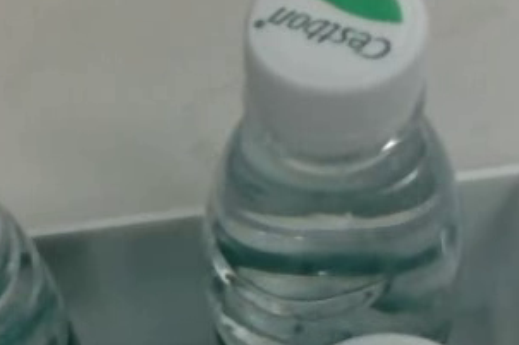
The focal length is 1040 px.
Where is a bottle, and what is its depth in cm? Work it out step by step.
Location: (332, 244)
Opposite edges: (207, 217), (453, 191)
Span in pixels = √((453 - 207)² + (217 - 191)²) = 247 px
Physical span ≈ 5.3 cm
Depth = focal length × physical span / span in pixels = 1040 × 5.3 / 247 = 22.3 cm
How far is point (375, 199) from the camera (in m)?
0.203
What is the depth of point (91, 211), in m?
0.405
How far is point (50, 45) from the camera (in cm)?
45.2
